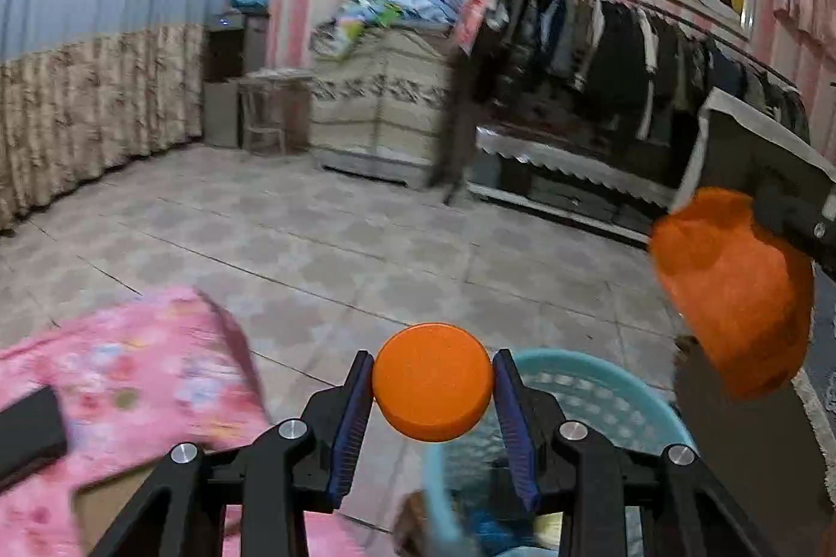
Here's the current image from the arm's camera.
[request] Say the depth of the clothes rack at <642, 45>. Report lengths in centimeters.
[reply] 129.1 centimeters
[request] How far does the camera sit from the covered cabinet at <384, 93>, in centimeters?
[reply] 173.9 centimeters
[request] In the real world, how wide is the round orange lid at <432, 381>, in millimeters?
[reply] 38 millimeters
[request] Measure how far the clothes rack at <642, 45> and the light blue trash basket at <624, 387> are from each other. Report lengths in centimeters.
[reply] 171.7 centimeters
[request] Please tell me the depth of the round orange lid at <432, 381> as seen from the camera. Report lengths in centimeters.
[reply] 11.0 centimeters
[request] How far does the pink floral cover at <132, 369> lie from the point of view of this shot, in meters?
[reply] 0.247 meters
